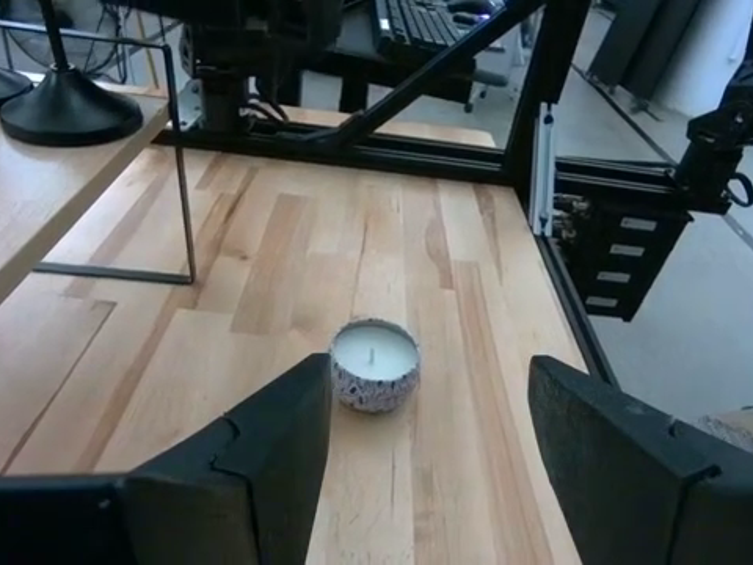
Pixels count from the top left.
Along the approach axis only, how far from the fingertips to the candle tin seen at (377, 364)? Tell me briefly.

About 19.2 cm.

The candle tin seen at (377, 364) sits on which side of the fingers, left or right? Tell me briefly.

Left, as far as I can tell.

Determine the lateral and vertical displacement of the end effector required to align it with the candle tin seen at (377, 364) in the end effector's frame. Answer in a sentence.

Go 1.8 cm to the left and 10.2 cm down.

